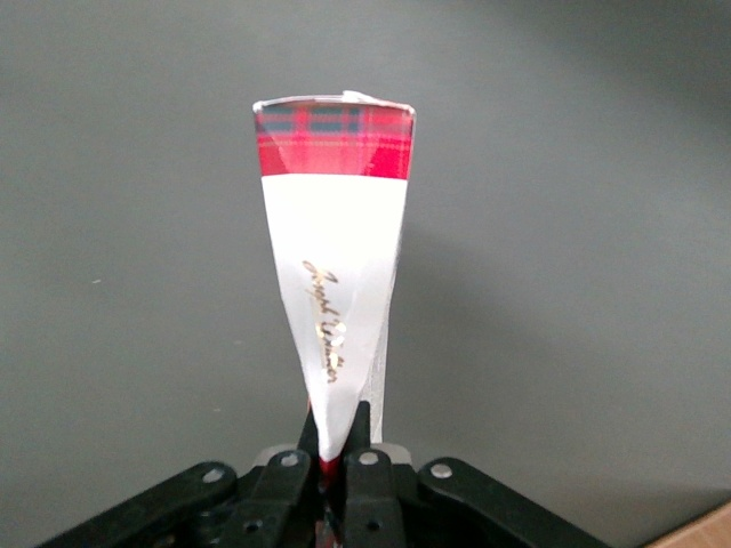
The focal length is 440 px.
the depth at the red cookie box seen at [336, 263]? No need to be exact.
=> 12 centimeters
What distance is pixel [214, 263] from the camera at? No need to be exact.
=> 56 centimeters
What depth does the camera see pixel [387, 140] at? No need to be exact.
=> 11 centimeters
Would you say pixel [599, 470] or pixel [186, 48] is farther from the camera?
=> pixel [599, 470]
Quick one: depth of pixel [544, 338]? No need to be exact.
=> 56 centimeters
